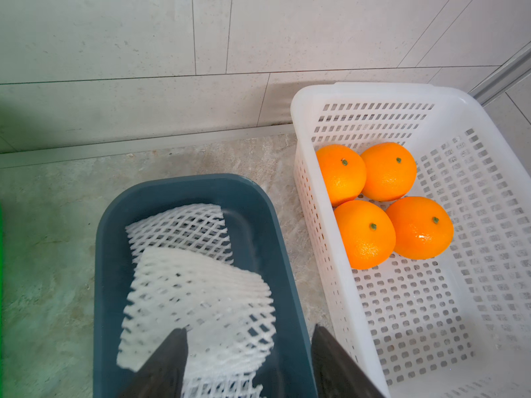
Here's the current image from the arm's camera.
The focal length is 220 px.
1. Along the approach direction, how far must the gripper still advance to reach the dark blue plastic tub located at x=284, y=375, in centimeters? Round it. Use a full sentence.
Ignoring sideways offset, the dark blue plastic tub located at x=284, y=375 is ahead of the fingertips along the gripper's pointing direction by 7 centimeters.
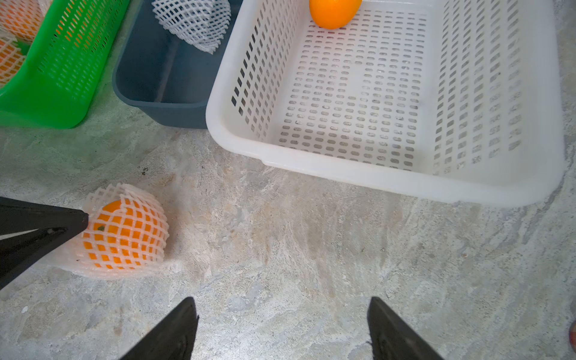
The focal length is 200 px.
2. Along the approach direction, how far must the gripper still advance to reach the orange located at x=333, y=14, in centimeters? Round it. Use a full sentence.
Ignoring sideways offset, the orange located at x=333, y=14 is ahead of the fingertips along the gripper's pointing direction by 29 centimeters.
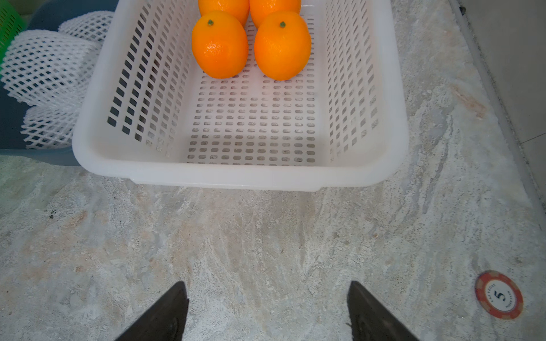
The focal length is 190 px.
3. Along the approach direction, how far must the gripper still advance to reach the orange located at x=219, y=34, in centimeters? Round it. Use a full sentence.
Ignoring sideways offset, the orange located at x=219, y=34 is ahead of the fingertips along the gripper's pointing direction by 23 centimeters.
